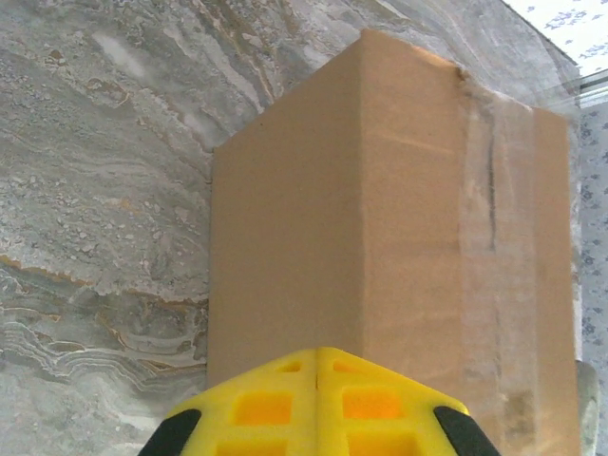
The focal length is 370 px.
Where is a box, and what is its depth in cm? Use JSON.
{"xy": [380, 238], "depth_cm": 12.3}
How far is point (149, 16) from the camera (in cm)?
23.9
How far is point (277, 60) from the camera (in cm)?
29.2
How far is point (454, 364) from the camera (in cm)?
13.6
